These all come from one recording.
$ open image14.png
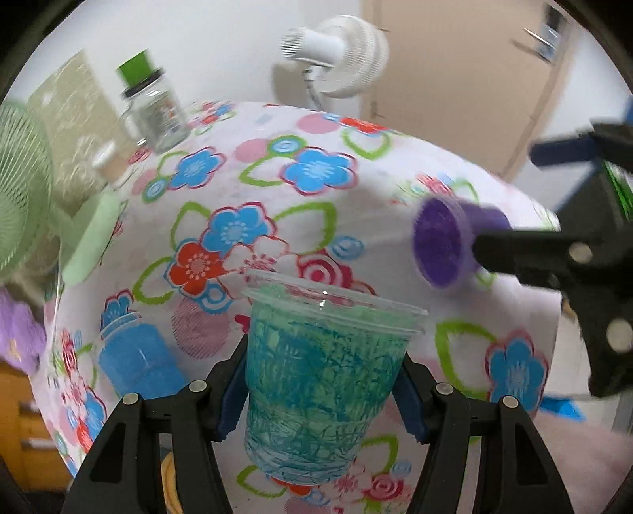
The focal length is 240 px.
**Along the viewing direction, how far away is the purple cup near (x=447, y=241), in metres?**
About 0.161 metres.

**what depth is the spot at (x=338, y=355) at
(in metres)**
About 0.068 metres.

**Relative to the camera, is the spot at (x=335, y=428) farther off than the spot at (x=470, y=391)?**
No.

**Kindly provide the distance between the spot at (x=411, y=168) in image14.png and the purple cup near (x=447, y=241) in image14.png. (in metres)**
About 0.131 metres.

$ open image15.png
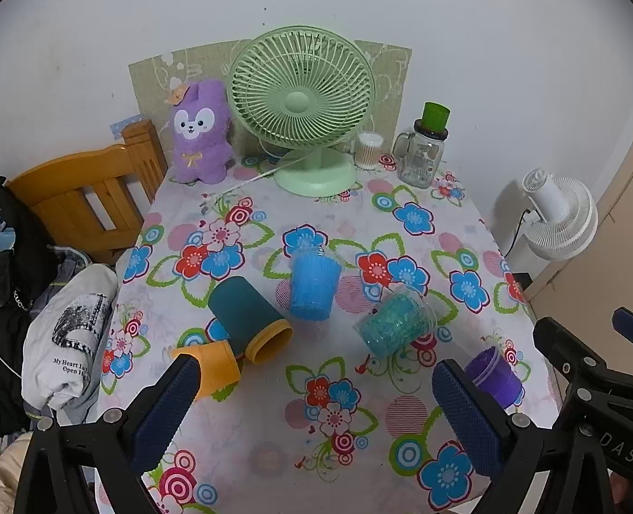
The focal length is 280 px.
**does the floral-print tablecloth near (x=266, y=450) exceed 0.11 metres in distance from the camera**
Yes.

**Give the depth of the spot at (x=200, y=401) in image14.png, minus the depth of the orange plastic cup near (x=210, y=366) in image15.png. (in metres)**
-0.211 metres.

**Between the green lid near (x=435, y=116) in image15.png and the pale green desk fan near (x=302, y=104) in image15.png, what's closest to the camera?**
The pale green desk fan.

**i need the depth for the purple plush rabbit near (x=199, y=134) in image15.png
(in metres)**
About 0.482 metres.

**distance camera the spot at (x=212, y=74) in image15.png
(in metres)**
About 0.461 metres.

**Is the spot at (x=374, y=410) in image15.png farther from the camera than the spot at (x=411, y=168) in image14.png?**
Yes.

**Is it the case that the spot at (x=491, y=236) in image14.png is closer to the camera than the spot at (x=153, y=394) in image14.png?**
Yes.

